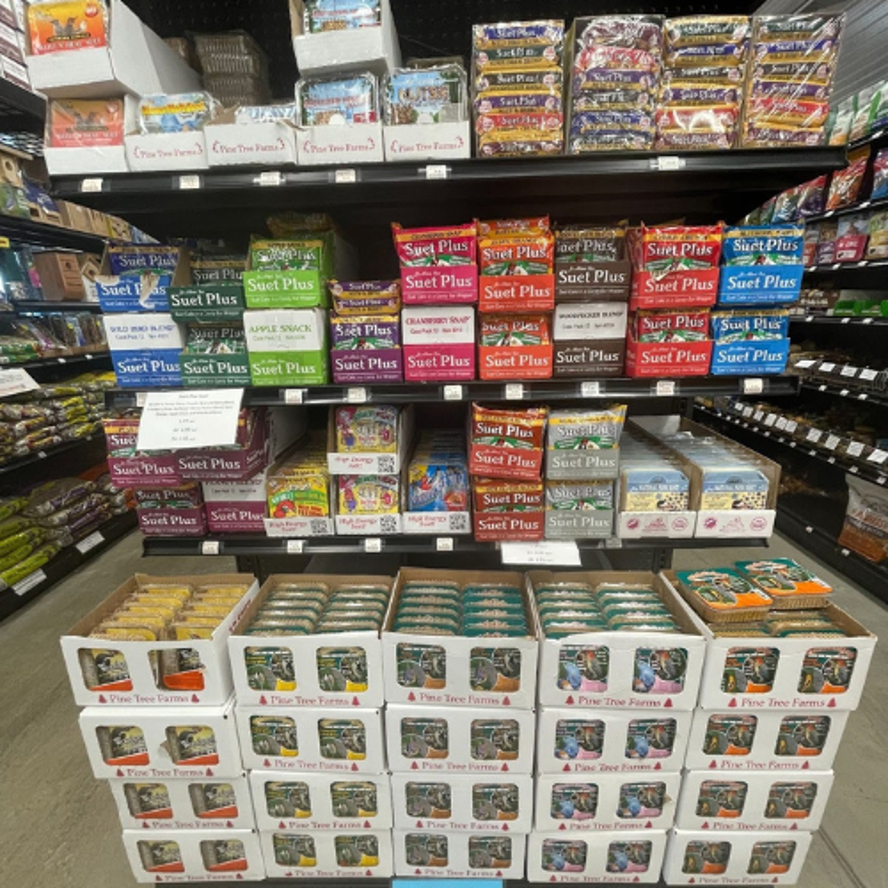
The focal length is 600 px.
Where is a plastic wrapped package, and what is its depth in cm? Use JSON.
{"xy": [791, 79], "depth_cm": 102.4}
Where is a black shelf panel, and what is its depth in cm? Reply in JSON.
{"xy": [494, 393], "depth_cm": 116.8}
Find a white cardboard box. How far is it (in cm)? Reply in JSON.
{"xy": [785, 666], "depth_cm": 105.0}
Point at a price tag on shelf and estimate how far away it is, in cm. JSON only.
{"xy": [190, 420], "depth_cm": 113.5}
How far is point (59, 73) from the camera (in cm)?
102.2
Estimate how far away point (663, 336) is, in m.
1.126
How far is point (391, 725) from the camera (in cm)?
111.2
